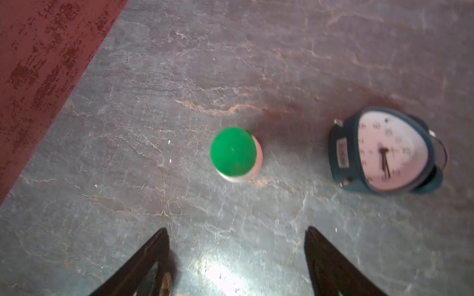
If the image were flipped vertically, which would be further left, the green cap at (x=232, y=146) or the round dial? the green cap
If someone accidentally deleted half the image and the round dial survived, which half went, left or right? left
